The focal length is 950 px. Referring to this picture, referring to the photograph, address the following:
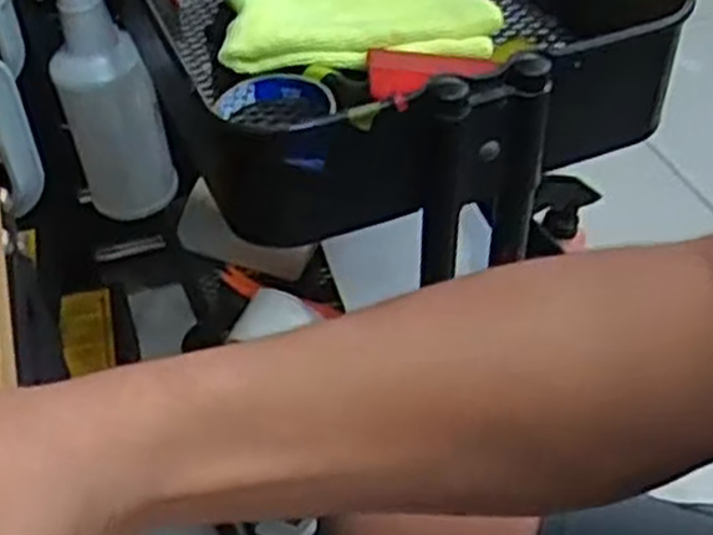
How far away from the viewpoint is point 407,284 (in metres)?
0.837

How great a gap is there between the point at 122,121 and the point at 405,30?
11.23 inches

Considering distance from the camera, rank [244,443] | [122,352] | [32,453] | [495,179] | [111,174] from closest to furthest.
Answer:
1. [32,453]
2. [244,443]
3. [495,179]
4. [111,174]
5. [122,352]

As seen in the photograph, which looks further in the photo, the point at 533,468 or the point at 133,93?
the point at 133,93

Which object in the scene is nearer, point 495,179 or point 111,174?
point 495,179

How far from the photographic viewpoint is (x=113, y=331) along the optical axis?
129.8cm

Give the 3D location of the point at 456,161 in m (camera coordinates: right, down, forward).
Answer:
(0.055, -0.061, 0.564)

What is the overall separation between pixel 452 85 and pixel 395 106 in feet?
0.109

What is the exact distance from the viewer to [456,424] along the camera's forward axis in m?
0.302

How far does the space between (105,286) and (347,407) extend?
109.5cm

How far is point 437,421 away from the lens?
0.298m

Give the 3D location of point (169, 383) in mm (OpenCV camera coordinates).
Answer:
(-51, 32, 254)

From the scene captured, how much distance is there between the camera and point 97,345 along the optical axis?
49.89 inches

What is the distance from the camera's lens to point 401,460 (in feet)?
0.967

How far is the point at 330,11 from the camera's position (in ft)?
2.279

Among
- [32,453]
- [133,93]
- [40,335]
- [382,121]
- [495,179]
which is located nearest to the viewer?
[32,453]

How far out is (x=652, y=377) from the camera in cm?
33.2

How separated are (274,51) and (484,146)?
0.179 meters

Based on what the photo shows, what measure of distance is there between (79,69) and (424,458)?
57.9 cm

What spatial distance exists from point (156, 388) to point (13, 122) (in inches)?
9.74

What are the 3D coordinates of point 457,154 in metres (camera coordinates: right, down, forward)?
(0.056, -0.064, 0.561)

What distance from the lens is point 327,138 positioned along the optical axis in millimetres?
521

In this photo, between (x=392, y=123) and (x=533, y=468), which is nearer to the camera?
(x=533, y=468)
